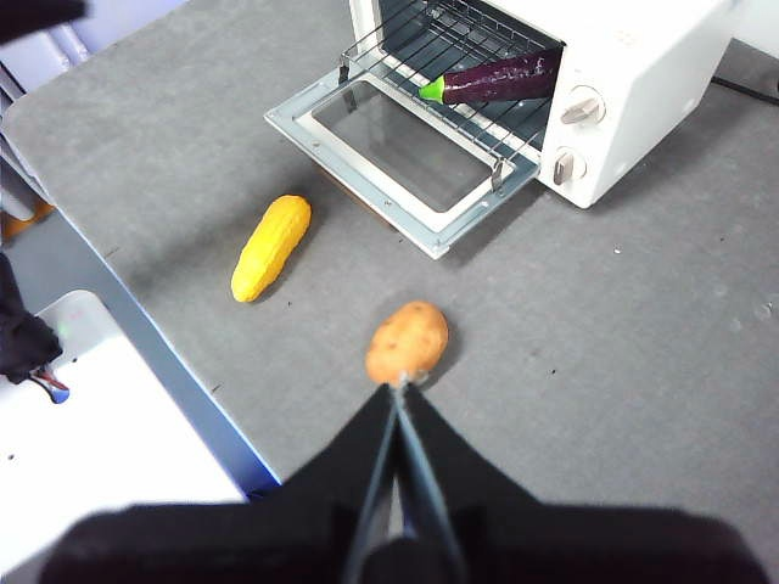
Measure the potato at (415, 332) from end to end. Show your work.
True size: about 9.0 cm
Edge pixels: (379, 382), (436, 306)
Size in pixels = sqrt((436 - 379)^2 + (382 - 306)^2) = 95 px
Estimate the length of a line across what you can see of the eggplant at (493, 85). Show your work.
True size: about 3.7 cm
Edge pixels: (488, 64), (497, 100)
Size in pixels = sqrt((497 - 488)^2 + (100 - 64)^2) = 37 px
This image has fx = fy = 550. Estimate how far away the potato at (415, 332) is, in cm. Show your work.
Depth = focal length * true size / size in pixels = 550 * 9.0 / 95 = 52.1 cm
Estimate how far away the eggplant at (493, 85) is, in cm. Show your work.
Depth = focal length * true size / size in pixels = 550 * 3.7 / 37 = 55.0 cm
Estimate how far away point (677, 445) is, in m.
0.486
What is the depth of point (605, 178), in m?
0.553
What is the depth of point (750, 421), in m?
0.490
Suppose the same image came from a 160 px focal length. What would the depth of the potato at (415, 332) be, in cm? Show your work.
Depth = focal length * true size / size in pixels = 160 * 9.0 / 95 = 15.2 cm
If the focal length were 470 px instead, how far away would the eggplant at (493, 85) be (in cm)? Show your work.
Depth = focal length * true size / size in pixels = 470 * 3.7 / 37 = 47.0 cm
